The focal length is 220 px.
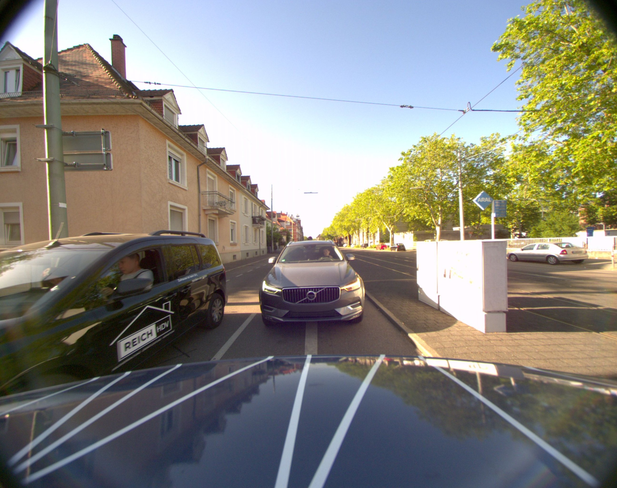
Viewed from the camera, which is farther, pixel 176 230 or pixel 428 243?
pixel 428 243

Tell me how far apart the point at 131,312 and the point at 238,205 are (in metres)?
20.7

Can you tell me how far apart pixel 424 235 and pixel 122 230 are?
152 ft

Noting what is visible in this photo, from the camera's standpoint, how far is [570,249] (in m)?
13.2

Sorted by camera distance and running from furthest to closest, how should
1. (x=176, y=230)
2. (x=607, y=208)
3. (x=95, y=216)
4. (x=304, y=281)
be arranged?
(x=607, y=208) > (x=176, y=230) > (x=95, y=216) > (x=304, y=281)

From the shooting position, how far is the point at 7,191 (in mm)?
9203

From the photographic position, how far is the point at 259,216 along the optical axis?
26.7m

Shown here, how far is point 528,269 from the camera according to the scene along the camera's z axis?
11.7m

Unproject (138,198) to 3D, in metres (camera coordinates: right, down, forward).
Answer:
(-7.27, -2.03, 9.21)

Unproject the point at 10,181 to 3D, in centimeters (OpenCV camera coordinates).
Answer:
(-1273, -273, 921)

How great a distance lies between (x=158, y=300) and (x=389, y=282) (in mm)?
7557

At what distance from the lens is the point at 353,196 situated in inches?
2396

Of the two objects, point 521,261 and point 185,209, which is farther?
point 521,261

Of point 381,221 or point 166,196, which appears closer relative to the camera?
point 166,196

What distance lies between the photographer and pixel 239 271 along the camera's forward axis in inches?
561

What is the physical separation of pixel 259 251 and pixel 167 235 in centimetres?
1866

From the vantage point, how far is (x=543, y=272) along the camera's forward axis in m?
10.5

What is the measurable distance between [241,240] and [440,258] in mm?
20484

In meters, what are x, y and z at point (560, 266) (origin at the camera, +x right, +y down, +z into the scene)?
(15.86, 1.23, 13.69)

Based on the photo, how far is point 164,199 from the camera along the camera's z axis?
1077 cm

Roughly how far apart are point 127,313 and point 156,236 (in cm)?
970

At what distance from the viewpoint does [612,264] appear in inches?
446

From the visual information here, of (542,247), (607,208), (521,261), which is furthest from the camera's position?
(607,208)
